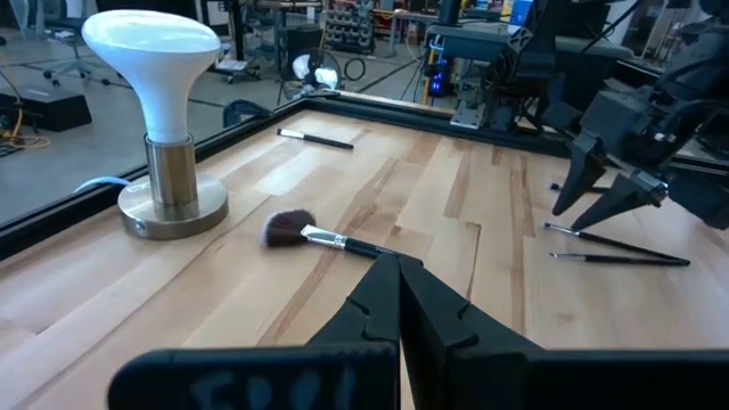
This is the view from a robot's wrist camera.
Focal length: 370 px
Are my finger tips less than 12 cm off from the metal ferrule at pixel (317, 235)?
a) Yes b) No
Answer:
b
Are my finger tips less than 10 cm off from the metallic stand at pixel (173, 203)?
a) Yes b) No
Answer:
b
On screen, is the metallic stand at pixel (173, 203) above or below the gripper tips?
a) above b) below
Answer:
a
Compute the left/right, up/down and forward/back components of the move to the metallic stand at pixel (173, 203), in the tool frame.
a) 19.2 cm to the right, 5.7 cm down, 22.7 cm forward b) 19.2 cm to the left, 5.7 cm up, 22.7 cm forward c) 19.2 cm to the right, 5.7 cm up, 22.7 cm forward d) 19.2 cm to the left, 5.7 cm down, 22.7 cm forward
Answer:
d
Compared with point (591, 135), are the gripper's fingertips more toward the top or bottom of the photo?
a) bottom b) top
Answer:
a
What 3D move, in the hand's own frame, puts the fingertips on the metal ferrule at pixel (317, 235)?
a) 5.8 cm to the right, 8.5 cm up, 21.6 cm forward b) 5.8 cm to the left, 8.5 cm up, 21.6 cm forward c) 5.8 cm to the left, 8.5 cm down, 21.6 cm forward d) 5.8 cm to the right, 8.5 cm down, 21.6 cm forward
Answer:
c
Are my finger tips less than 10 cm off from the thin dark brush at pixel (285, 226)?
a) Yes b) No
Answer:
b
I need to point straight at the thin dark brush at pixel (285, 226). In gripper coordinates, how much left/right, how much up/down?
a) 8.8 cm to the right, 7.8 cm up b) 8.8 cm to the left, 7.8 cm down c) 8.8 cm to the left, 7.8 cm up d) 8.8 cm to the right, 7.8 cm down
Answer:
b
